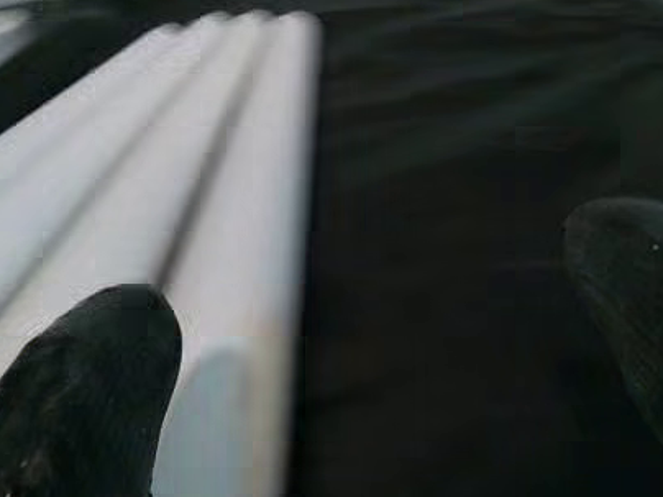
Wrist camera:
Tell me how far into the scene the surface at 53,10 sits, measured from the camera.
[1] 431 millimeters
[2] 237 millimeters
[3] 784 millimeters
1
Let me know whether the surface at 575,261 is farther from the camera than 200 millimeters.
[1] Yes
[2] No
2
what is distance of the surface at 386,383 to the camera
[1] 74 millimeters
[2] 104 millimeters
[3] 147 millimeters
3
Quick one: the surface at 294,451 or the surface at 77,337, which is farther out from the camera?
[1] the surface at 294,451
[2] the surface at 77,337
1
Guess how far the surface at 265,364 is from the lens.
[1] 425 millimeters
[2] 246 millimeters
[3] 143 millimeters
3
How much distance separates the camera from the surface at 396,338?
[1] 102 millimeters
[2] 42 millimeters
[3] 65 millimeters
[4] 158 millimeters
4
